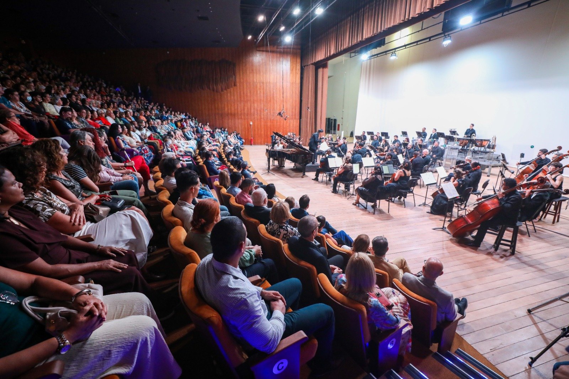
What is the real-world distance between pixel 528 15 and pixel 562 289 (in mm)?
11009

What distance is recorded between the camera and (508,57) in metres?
9.77

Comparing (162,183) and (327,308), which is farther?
(162,183)

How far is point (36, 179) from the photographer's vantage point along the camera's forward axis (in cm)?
185

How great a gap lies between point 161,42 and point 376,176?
13961 mm

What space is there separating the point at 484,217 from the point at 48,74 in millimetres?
13694

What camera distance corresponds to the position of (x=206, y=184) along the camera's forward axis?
536cm

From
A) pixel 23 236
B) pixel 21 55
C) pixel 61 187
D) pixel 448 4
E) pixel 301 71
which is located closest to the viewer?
pixel 23 236

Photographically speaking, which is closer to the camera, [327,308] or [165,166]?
[327,308]

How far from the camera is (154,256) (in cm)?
263

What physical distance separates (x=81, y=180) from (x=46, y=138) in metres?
0.57

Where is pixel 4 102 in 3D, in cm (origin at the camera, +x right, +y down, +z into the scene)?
(-556, -172, 491)

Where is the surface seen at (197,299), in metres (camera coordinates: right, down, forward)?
(-0.45, 0.57, 1.28)

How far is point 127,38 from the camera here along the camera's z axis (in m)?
12.1

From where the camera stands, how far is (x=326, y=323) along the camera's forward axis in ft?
5.46

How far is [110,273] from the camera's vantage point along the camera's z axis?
164cm

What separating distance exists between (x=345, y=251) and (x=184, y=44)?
1607 centimetres

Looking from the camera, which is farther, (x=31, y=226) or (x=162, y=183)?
(x=162, y=183)

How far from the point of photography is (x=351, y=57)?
62.9 ft

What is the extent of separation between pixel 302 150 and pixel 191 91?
1105 centimetres

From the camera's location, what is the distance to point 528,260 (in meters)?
3.75

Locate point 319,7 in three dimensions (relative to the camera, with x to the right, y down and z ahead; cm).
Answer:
(136, -713, 970)

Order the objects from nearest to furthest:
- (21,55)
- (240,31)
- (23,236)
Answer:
1. (23,236)
2. (21,55)
3. (240,31)
